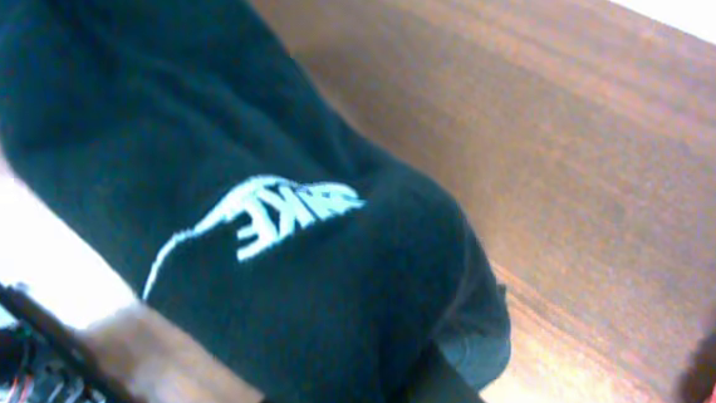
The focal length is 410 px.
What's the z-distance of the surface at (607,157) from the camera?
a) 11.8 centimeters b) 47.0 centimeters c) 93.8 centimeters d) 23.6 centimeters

b) 47.0 centimeters

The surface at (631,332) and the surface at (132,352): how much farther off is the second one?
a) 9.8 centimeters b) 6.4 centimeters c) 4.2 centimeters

b) 6.4 centimeters

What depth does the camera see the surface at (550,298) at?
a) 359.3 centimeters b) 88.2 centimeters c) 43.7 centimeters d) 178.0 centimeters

c) 43.7 centimeters

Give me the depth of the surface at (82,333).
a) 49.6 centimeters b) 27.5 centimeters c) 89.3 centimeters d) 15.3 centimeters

a) 49.6 centimeters

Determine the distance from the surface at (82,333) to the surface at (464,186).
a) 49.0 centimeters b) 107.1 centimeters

a) 49.0 centimeters

